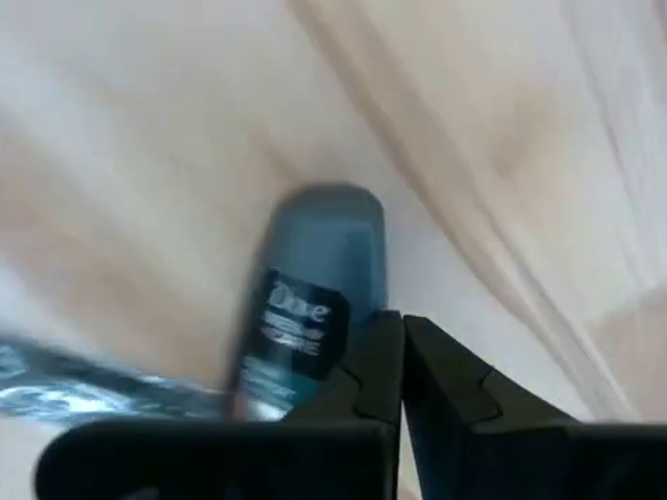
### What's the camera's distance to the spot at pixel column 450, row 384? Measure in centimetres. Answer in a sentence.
Its depth is about 6.7 centimetres.

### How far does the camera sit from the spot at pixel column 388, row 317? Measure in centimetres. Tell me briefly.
About 9.9 centimetres.

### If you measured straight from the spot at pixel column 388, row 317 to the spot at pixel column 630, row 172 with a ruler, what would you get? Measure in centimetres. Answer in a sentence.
I get 8.0 centimetres.

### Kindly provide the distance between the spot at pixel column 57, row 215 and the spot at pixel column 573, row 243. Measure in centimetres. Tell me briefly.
Around 14.6 centimetres, point to point.

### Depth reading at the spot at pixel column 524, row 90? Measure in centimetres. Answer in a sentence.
The depth is 11.0 centimetres.

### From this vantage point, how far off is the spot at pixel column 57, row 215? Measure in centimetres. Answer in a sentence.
I'd estimate 12.7 centimetres.

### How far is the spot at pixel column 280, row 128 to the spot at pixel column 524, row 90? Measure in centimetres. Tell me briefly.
Estimated: 6.2 centimetres.

